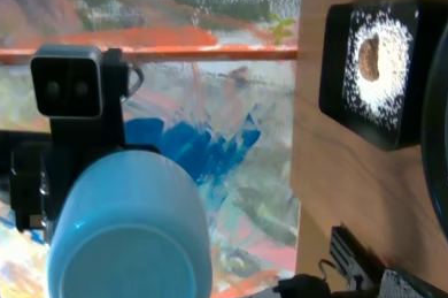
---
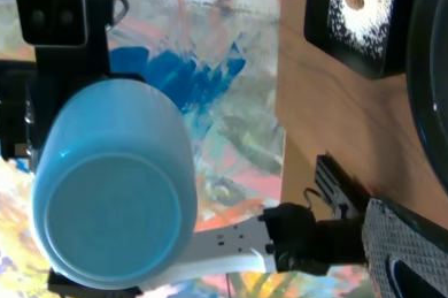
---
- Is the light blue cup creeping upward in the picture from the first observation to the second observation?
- yes
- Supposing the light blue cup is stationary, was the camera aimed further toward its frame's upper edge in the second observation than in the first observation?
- no
